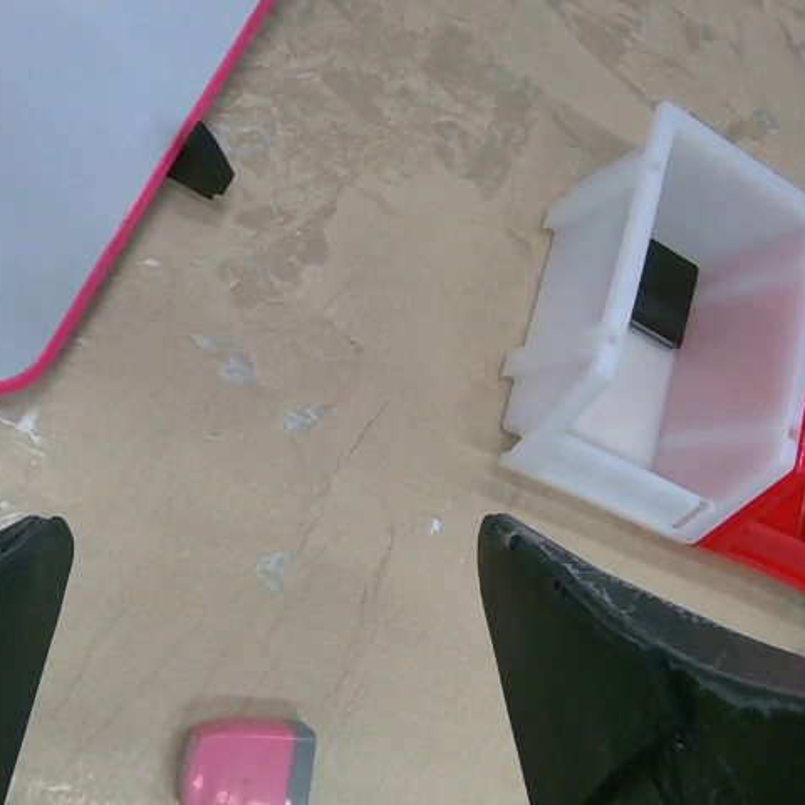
Once the photo is flipped top to bottom, which side of the frame holds the white bin seen at (x=654, y=428), left or right?
right
With x growing to the right, is centre_x minus the white bin seen at (x=654, y=428)'s x greater than zero?
no
